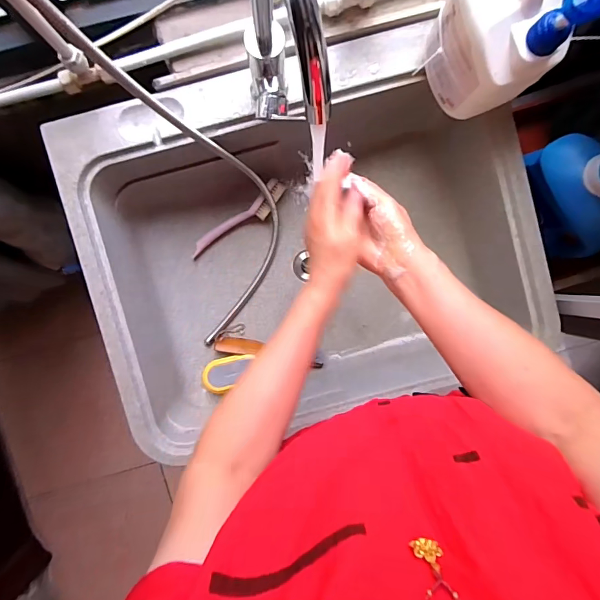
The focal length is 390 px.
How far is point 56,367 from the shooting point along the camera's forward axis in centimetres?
140.3

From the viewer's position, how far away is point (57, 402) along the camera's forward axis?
4.676 feet

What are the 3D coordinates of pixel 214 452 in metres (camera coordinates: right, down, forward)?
(-0.083, 0.147, 0.377)

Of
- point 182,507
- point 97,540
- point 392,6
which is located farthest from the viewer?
point 97,540

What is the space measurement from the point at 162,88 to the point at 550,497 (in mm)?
651

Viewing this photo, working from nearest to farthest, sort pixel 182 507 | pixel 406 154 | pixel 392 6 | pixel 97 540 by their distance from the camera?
pixel 182 507 → pixel 392 6 → pixel 406 154 → pixel 97 540

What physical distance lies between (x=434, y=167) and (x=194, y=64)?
1.518 feet

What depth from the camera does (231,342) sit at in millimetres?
788

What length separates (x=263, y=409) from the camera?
40.3 cm

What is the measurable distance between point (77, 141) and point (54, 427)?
122.9 centimetres

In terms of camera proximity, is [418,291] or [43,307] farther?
[43,307]

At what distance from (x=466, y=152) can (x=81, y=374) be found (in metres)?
1.457

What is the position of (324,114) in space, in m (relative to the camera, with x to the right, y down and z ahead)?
(0.021, -0.157, 0.330)

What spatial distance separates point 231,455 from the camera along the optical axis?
0.378 m

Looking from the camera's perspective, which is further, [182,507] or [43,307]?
[43,307]

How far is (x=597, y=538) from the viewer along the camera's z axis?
20.5 centimetres

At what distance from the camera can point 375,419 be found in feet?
1.190

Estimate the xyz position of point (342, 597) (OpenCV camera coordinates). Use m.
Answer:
(0.022, 0.155, 0.203)

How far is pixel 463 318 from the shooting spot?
0.385 metres

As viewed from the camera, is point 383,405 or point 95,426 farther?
point 95,426

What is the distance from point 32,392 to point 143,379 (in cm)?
105.5

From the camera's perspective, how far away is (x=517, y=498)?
23.9cm

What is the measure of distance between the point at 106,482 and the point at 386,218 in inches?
62.61
